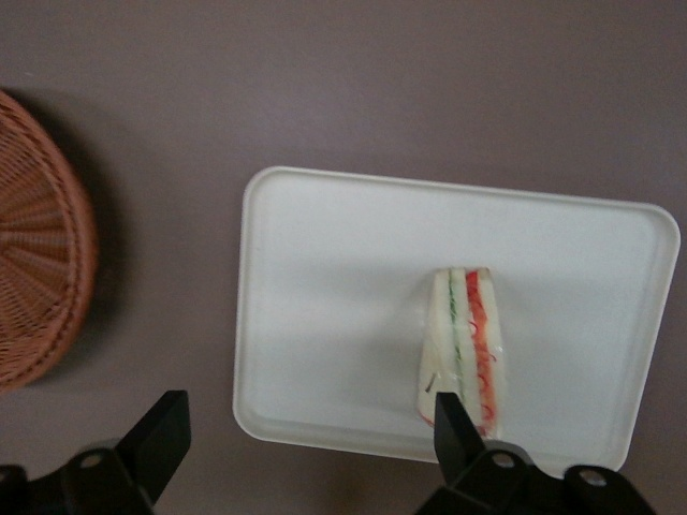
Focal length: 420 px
[request] Need to know the nearer one: the sandwich near column 465, row 348 or the reddish-brown wicker basket near column 33, row 278.
1: the sandwich
2: the reddish-brown wicker basket
[reply] 1
[request] From the camera's point of view, is pixel column 438, row 190 more than 20 cm away?
1: No
2: Yes
[reply] 2
[request] I'd like the distance from the camera to the cream tray near column 322, row 278.
1: 71.4 cm
2: 38.5 cm
3: 132.6 cm
4: 20.7 cm
[reply] 2
